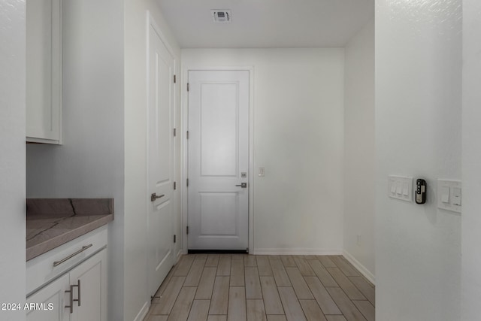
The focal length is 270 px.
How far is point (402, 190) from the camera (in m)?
1.292
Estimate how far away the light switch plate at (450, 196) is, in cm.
102.7
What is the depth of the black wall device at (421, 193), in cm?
115.5
